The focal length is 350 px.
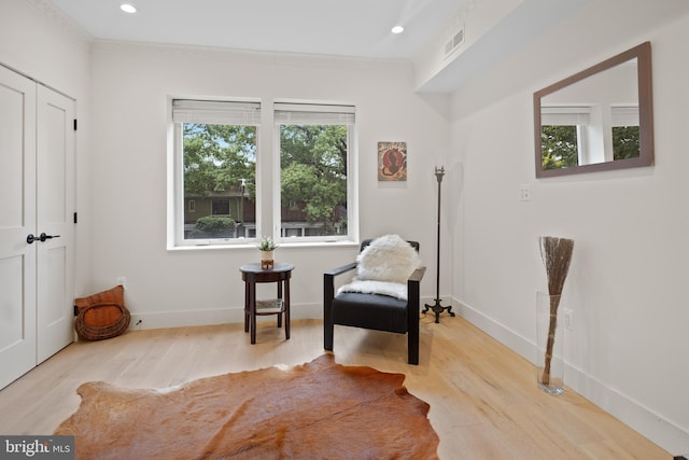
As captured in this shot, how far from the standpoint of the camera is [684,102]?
62.5 inches

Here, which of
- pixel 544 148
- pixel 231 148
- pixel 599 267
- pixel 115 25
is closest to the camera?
pixel 599 267

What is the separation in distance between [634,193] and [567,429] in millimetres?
1256

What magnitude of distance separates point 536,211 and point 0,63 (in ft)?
11.9

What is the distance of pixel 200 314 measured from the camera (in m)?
3.41

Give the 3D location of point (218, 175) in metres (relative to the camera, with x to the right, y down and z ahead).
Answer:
(-1.30, -0.56, 3.64)

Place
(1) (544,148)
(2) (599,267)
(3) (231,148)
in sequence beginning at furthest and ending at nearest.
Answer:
(3) (231,148) → (1) (544,148) → (2) (599,267)

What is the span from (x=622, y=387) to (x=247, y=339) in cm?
260

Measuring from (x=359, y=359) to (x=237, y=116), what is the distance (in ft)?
8.49

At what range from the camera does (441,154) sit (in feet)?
12.4

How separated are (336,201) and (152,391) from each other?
94.8 inches

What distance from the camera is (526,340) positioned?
265 cm

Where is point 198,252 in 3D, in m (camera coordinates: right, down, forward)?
(-1.40, 0.22, 3.39)

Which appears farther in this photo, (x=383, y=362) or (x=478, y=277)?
(x=478, y=277)

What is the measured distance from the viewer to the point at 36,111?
2.51m

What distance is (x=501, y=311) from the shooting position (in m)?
2.99

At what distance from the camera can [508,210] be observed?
113 inches

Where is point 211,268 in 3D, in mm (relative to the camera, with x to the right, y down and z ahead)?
(-1286, 375, 3424)

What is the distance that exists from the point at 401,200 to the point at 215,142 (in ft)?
6.57

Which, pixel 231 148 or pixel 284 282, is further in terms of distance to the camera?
pixel 231 148

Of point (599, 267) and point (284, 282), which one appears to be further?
point (284, 282)

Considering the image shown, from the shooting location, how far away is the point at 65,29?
9.18ft

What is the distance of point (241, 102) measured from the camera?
357 centimetres
